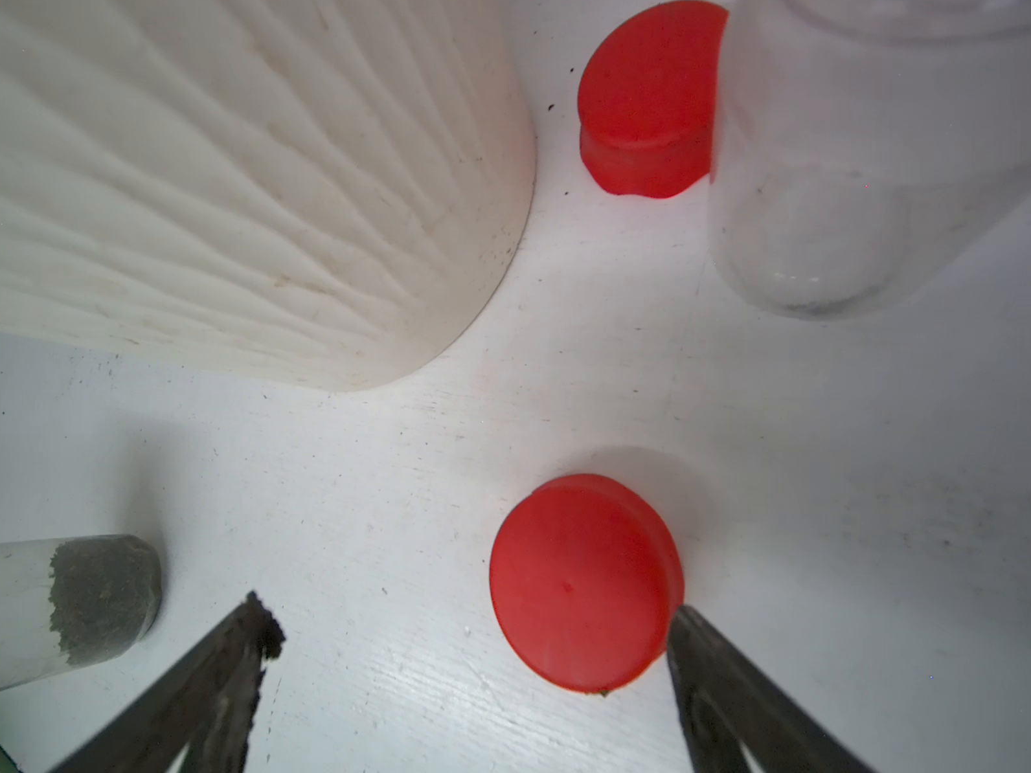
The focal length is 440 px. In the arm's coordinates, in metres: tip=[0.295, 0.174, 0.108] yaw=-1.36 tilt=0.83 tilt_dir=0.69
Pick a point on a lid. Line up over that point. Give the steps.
Lid: pixel (582, 582)
Spot straight below the gripper: (552, 580)
Offset right in the picture ≈ 0.010 m
Offset up in the picture ≈ 0.001 m
Picture right, in the arm's axes = (cos(yaw), sin(yaw)) = (cos(-1.36), sin(-1.36)) = (0.209, -0.978)
Picture up, in the arm's axes = (-sin(yaw), cos(yaw)) = (0.978, 0.209)
Move = offset right × picture right + offset up × picture up = 0.010 × (0.209, -0.978) + 0.001 × (0.978, 0.209) = (0.003, -0.010) m
Target = tip + move = (0.295, 0.174) + (0.003, -0.010) = (0.298, 0.164) m
Length of the move = √(0.003² + (-0.010)²) = 0.010 m
Lined up before the move (within 0.02 m)? 0.010 < 0.02, so yes
